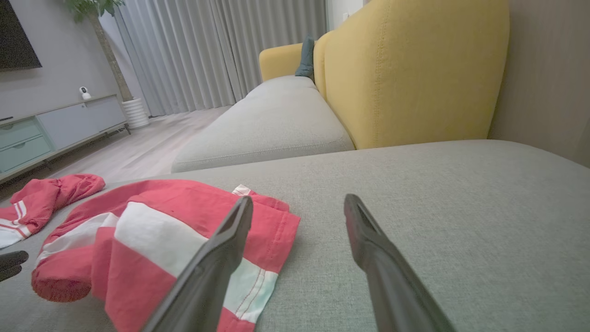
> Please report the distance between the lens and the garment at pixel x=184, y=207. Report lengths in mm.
216 mm
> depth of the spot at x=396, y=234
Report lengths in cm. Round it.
23 cm
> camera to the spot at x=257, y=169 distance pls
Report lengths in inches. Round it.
16 in
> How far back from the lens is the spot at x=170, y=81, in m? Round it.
3.57 m
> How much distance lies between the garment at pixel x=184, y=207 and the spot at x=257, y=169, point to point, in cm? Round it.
21 cm
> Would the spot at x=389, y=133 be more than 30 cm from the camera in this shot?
yep
